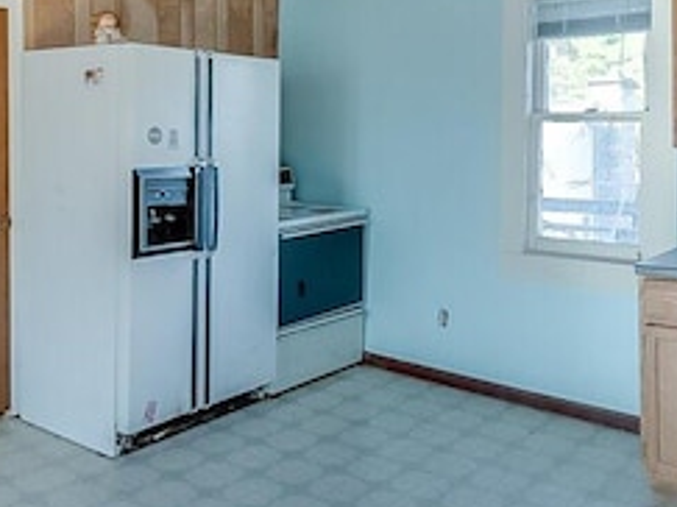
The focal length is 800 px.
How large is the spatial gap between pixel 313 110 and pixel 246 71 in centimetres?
114

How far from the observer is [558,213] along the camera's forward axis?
4297 millimetres

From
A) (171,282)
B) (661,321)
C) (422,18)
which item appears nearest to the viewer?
(661,321)

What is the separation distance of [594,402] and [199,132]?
96.3 inches

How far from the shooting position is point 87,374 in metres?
3.91

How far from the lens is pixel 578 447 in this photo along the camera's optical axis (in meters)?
3.85

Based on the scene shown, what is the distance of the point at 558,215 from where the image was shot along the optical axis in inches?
169

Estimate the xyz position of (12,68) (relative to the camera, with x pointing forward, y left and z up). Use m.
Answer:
(4.06, 1.67, 0.96)

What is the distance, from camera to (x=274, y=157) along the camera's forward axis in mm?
4445

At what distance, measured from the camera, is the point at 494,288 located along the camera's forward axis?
14.8ft

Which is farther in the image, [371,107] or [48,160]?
[371,107]

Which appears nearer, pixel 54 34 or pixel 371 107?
pixel 54 34

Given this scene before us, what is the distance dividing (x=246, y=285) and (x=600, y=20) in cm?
233

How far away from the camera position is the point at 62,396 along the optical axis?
405 cm

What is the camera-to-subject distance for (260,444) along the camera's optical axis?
3.95m

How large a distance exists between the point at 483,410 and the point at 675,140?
1.73 m

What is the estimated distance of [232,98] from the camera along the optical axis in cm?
414

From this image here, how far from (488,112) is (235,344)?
1.88 m

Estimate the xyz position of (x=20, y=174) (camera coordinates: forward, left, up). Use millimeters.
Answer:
(4134, 1624, 425)

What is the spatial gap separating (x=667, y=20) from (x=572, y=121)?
71 centimetres

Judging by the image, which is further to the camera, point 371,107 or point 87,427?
point 371,107

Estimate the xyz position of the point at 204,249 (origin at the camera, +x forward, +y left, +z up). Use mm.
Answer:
(4020, 660, 39)

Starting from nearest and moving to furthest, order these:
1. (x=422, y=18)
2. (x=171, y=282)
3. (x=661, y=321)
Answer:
1. (x=661, y=321)
2. (x=171, y=282)
3. (x=422, y=18)
